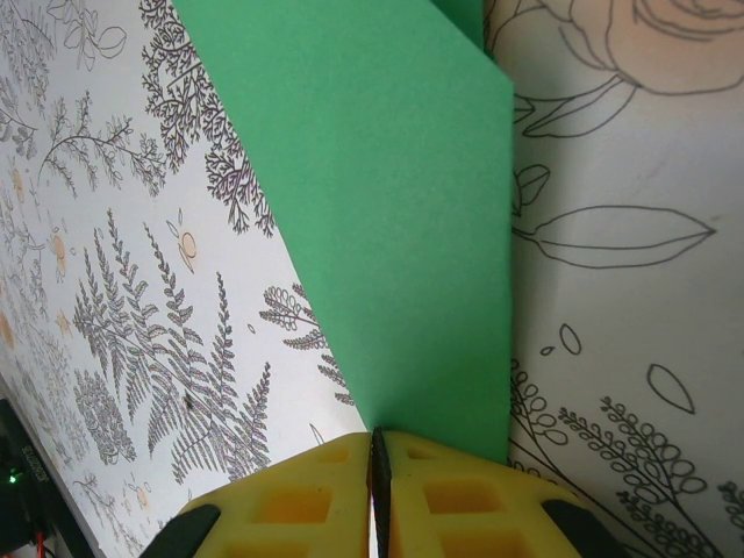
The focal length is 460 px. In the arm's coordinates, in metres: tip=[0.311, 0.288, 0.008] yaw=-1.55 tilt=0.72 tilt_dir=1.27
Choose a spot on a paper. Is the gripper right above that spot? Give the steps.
Paper: at (376, 134)
Going straight down, the gripper lands at: (385, 448)
Gap right in the image: about 0.002 m
Gap up in the image: about 0.062 m
Image right, in the arm's axes = (cos(yaw), sin(yaw)) = (cos(-1.55), sin(-1.55)) = (0.021, -1.000)
Image up, in the arm's axes = (-sin(yaw), cos(yaw)) = (1.000, 0.021)
Move = gap right * image right + gap up * image up = 0.002 * (0.021, -1.000) + 0.062 * (1.000, 0.021) = (0.062, -0.001) m
Goal = tip + move = (0.311, 0.288) + (0.062, -0.001) = (0.373, 0.287) m
Distance to move = sqrt(0.062^2 + (-0.001)^2) = 0.062 m
Lined up (within 0.02 m)? 0.062 >= 0.02, so no
